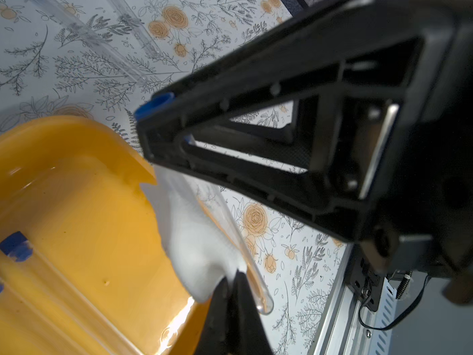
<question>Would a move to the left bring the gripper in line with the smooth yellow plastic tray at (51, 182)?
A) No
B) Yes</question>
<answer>B</answer>
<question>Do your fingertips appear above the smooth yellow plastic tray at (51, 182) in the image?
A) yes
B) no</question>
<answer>B</answer>
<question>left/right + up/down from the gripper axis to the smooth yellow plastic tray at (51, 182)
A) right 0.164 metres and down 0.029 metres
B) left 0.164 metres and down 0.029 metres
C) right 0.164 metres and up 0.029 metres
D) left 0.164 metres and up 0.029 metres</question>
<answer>B</answer>
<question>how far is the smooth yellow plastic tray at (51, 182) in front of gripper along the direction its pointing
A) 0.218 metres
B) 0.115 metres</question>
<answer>B</answer>
